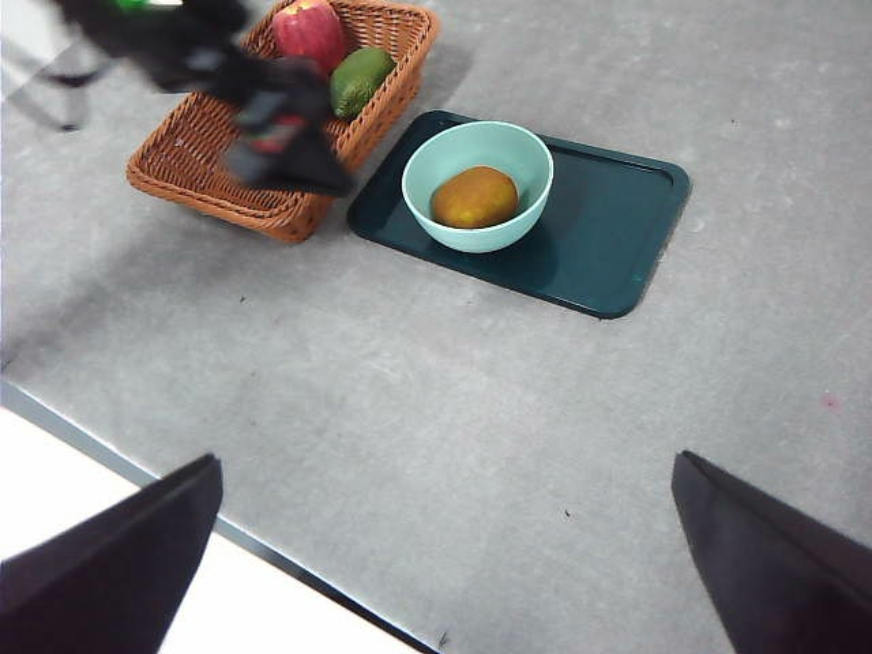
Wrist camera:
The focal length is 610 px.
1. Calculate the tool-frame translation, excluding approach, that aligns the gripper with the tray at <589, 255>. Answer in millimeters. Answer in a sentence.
The in-plane displacement from the gripper axis to the tray at <589, 255> amounts to 114 mm to the right and 54 mm down.
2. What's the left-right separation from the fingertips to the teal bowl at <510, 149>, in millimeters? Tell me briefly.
53 mm to the right.
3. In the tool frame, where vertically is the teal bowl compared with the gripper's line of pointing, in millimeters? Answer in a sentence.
That's 23 mm up, gripper frame.
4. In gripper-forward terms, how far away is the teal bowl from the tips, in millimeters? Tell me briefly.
Looks like 430 mm.
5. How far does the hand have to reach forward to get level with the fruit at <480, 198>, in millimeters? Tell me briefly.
Something like 385 mm.
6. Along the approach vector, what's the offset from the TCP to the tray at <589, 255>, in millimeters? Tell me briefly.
377 mm more.
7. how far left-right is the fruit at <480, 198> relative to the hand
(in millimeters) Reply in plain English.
26 mm to the right to line up with the fruit at <480, 198>.
